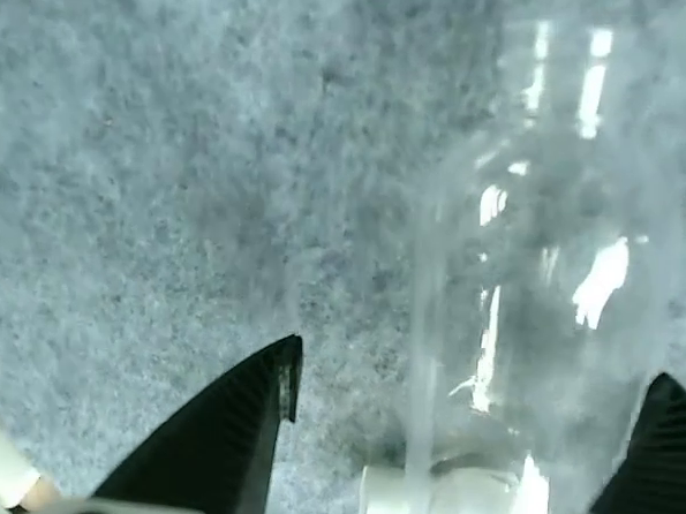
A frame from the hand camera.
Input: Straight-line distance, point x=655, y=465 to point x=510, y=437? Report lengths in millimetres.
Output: About 52 mm.
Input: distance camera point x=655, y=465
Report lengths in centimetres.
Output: About 8.7 cm.
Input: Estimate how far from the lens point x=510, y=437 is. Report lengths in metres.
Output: About 0.137 m.
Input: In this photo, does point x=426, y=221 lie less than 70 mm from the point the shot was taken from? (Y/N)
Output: N.
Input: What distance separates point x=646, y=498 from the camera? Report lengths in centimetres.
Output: About 8.0 cm.
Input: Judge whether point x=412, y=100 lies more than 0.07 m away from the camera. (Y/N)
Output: Y.
